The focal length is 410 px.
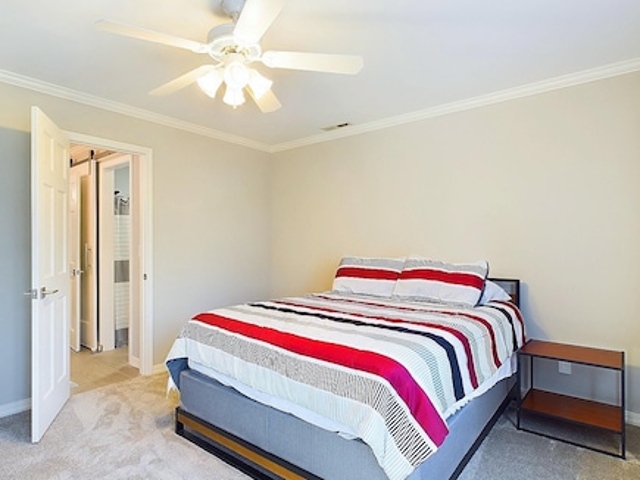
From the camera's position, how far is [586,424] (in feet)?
8.80

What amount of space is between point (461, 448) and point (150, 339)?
2.71 metres

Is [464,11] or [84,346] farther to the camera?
[84,346]

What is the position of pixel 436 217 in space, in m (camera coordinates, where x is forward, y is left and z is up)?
(3.84, -1.01, 0.20)

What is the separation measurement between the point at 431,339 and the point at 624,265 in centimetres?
182

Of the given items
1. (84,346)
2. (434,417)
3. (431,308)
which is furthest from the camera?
(84,346)

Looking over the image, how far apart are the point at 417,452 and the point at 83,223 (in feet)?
15.2

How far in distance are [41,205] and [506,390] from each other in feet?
11.2

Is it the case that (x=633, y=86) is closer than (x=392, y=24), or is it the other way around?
(x=392, y=24)

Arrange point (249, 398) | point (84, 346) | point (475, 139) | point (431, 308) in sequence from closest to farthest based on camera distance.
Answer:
point (249, 398), point (431, 308), point (475, 139), point (84, 346)

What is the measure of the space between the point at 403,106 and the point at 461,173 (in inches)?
29.7

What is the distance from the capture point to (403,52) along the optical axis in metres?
2.68

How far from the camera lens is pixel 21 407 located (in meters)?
2.79

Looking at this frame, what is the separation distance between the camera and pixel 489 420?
8.89ft

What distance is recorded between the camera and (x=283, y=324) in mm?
2333

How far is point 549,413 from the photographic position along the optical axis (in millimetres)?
2811

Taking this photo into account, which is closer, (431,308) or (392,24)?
(392,24)

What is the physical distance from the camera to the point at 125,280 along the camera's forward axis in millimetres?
4617

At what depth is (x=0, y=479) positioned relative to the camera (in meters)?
1.94

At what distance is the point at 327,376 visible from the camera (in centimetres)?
184

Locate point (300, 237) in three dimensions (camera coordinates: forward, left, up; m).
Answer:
(4.74, 0.25, 0.02)

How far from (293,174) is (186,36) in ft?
8.47

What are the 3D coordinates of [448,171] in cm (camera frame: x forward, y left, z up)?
(378, -109, 60)
